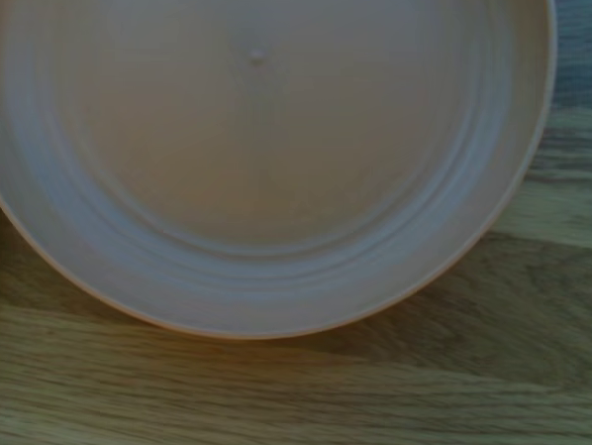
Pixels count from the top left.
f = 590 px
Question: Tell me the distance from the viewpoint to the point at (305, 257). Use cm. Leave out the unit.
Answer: 20.9

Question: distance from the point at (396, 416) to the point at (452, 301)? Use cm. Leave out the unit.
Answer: 4.6

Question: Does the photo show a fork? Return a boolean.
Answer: False

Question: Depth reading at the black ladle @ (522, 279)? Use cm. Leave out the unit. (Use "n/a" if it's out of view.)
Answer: n/a

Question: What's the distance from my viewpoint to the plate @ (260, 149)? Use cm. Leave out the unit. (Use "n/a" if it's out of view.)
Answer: 21.4

